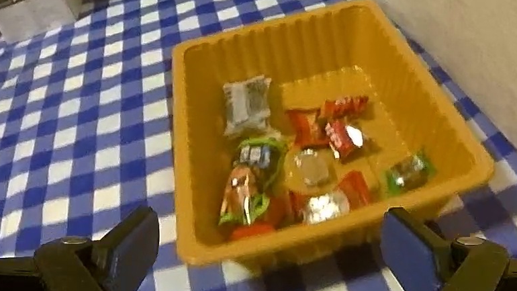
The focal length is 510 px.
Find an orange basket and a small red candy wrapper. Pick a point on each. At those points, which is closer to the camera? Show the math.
Orange basket: at (336, 51), depth ≈ 52.4 cm
Small red candy wrapper: at (351, 105), depth ≈ 46.3 cm
Comparison: 46.3 < 52.4
Closer to the camera: small red candy wrapper
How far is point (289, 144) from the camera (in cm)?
45.5
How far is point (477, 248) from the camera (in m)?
0.090
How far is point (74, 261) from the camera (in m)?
0.085
